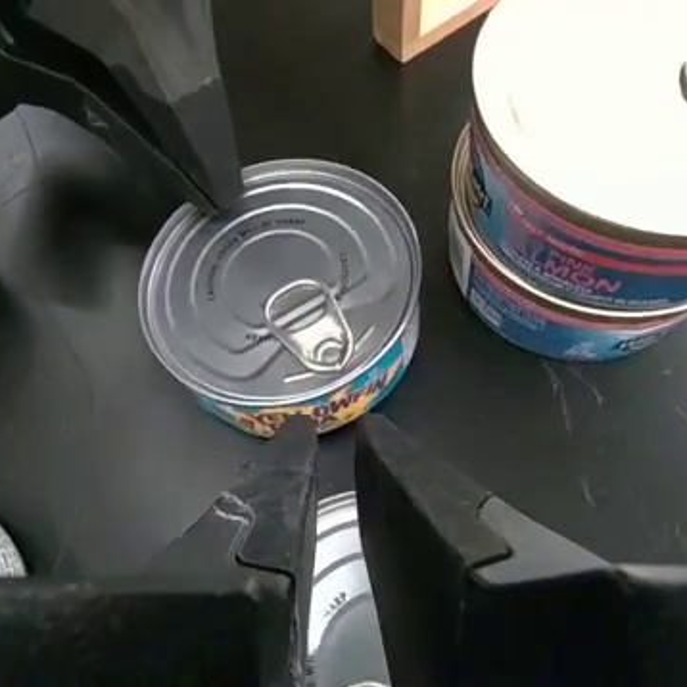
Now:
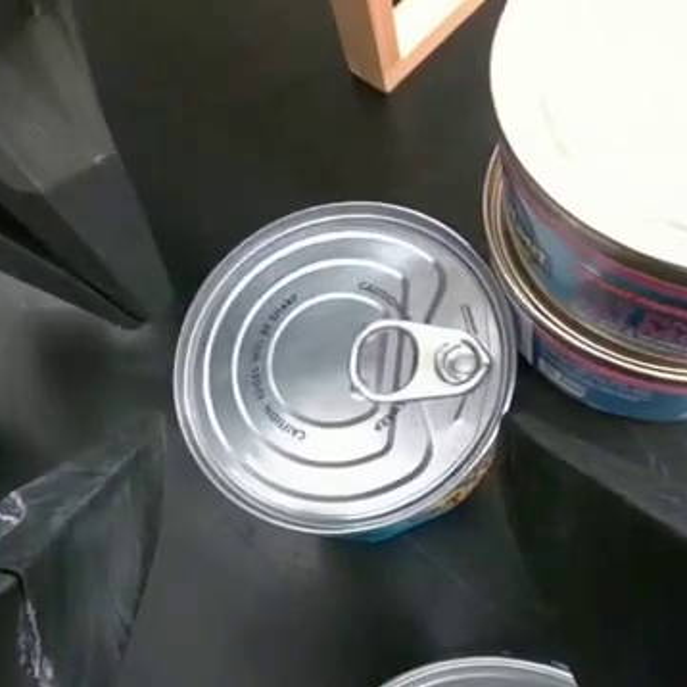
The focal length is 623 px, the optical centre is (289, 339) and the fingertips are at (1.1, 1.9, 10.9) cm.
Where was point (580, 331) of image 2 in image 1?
[503, 263]
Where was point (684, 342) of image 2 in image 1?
[573, 280]
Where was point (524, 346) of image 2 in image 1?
[462, 276]
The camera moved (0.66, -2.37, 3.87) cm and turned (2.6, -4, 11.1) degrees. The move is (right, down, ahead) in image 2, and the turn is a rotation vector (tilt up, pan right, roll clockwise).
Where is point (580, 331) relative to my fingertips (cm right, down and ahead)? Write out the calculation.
In image 1: (503, 263)
Lens distortion: small
Corrected for the turn = (503, 263) rotated by (-2.6, 4, -11.1) degrees = (535, 245)
Disparity in y = 245 - 331 = -86 px
Pixels from centre = 245 - 339 = -94 px
Depth = (focal length * move down - pixels from centre * move ahead) / disparity = (623 * (-2.37) - (-94) * 3.87) / (-86) = (-1476.51 - (-363.78)) / (-86) = -1112.73 / (-86) = 12.9 cm
Right of the camera = (x - centre x) * depth / focal length = (580 - 289) * 12.9 / 623 = 6.0 cm
Down from the camera = (y - centre y) * depth / focal length = (331 - 339) * 12.9 / 623 = -0.2 cm
From the fingertips = (right, down, depth) - fingertips = (6.0, -0.2, 12.9) - (1.1, 1.9, 10.9) = (4.9, -2.1, 2.0) cm
If I closed now, would that point be between the fingertips? no
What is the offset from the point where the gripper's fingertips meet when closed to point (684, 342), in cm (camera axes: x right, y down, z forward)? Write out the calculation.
In image 1: (573, 280)
Lens distortion: small
Corrected for the turn = (573, 280) rotated by (-2.6, 4, -11.1) degrees = (611, 247)
Disparity in y = 247 - 342 = -95 px
Pixels from centre = 247 - 339 = -92 px
Depth = (focal length * move down - pixels from centre * move ahead) / disparity = (623 * (-2.37) - (-92) * 3.87) / (-95) = (-1476.51 - (-356.04)) / (-95) = -1120.47 / (-95) = 11.8 cm
Right of the camera = (x - centre x) * depth / focal length = (684 - 289) * 11.8 / 623 = 7.5 cm
Down from the camera = (y - centre y) * depth / focal length = (342 - 339) * 11.8 / 623 = 0.1 cm
From the fingertips = (right, down, depth) - fingertips = (7.5, 0.1, 11.8) - (1.1, 1.9, 10.9) = (6.4, -1.8, 0.9) cm
If I closed now, would that point be between the fingertips? no
